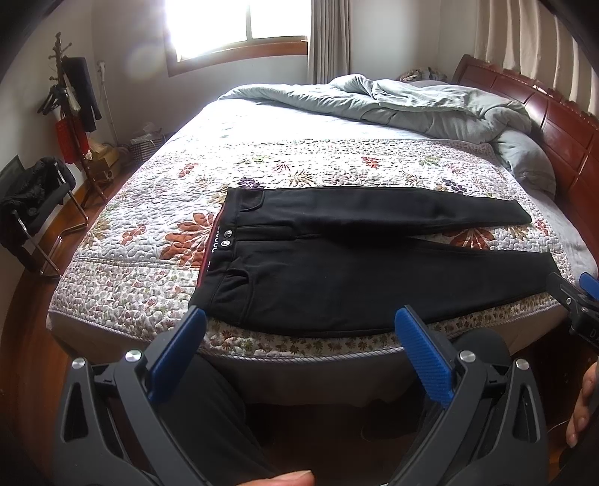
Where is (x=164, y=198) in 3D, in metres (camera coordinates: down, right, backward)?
(-0.132, -0.373, -0.546)

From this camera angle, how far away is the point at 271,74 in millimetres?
1652

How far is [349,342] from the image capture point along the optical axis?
0.978ft

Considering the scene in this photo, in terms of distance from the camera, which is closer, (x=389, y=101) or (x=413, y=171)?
(x=413, y=171)

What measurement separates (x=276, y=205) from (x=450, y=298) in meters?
0.385

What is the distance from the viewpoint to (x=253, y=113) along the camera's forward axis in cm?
111.1

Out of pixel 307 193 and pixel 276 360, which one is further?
pixel 307 193

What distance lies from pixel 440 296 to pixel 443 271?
0.055 metres

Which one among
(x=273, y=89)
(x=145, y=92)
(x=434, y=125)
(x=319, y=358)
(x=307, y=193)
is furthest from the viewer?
(x=145, y=92)

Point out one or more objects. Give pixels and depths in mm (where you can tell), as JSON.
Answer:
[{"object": "floral quilt", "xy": [150, 239], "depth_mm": 431}, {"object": "rumpled grey duvet", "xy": [412, 105], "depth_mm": 808}, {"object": "coat stand", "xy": [68, 113]}]

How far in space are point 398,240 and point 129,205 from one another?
0.714m

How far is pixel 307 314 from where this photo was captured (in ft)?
1.041

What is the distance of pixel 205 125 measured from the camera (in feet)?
3.368

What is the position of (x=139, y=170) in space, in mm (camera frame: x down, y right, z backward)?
(-304, -637, -717)

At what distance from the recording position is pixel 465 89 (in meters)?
0.763

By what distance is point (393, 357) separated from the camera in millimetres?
291

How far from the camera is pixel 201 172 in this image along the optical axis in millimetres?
634

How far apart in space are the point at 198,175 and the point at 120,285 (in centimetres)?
40.1
